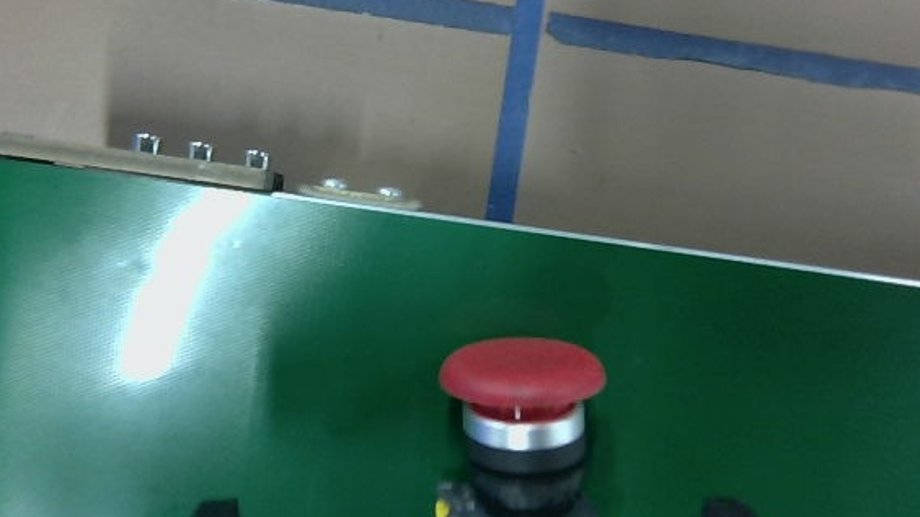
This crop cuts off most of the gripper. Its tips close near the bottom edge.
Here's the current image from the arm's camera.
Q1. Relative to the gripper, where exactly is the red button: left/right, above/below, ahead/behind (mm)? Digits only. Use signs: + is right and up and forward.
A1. 10, 20, 34

